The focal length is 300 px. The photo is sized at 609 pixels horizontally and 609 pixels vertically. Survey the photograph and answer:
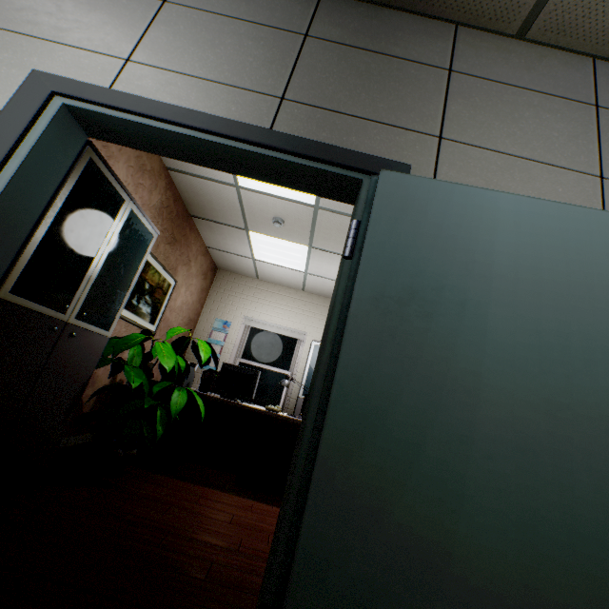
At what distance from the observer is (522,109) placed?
1610 mm

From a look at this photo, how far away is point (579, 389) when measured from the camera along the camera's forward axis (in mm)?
1006

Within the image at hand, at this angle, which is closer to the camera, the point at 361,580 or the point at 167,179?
the point at 361,580

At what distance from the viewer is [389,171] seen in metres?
1.31

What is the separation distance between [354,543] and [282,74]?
6.67 feet

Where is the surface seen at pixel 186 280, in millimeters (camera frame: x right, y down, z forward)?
(-1996, -412, 5172)

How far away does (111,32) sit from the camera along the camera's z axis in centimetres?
160

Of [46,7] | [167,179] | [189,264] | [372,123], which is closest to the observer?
[372,123]

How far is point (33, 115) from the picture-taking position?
1.38 metres

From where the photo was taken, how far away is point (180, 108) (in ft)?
4.75

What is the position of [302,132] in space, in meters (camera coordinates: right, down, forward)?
(-0.01, -0.83, 1.47)

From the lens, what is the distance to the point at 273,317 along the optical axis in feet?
20.8

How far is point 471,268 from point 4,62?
2.38m

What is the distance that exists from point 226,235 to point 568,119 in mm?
4329

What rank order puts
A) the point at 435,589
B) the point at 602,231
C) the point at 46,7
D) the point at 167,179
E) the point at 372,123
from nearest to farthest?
1. the point at 435,589
2. the point at 602,231
3. the point at 372,123
4. the point at 46,7
5. the point at 167,179

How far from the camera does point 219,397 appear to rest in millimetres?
3639

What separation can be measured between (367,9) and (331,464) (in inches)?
94.0

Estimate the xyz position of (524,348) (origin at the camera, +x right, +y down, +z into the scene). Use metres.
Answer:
(0.76, 0.15, 1.05)

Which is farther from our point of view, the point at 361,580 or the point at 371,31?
the point at 371,31

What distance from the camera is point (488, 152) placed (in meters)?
1.51

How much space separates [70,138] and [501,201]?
6.71 feet

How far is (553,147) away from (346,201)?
107cm

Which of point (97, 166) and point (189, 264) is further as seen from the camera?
point (189, 264)
